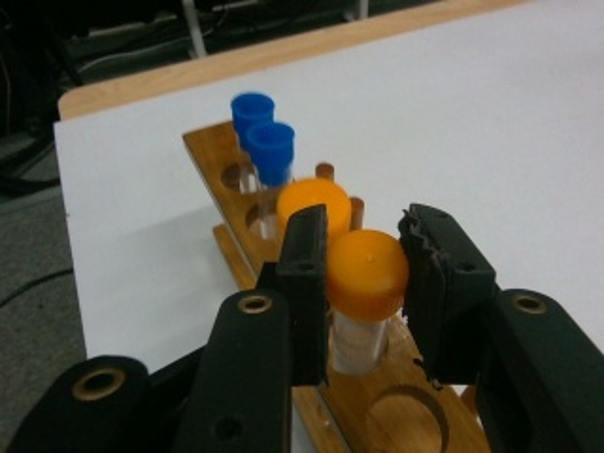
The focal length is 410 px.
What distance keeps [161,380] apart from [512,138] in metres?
0.343

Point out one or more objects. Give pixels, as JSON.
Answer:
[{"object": "orange-capped tube", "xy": [308, 201]}]

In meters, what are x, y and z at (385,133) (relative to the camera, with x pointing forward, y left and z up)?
(0.342, -0.071, 0.079)

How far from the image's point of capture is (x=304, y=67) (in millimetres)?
421

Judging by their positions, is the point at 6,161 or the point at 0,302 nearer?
the point at 0,302

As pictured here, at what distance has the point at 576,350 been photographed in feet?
0.185

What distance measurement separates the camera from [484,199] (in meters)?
0.285

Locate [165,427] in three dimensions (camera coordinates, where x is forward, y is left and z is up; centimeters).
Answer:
(6.4, 2.1, -3.1)

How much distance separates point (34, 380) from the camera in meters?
0.876

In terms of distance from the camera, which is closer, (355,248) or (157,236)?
(355,248)

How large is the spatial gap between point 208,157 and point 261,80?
0.239 metres

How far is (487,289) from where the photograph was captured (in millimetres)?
72

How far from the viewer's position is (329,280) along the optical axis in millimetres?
90

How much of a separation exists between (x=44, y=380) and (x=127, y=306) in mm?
807

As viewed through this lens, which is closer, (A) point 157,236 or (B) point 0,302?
(A) point 157,236

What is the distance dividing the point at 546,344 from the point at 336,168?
0.265 metres

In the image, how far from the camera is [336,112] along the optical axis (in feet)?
1.200

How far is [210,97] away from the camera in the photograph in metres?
0.390
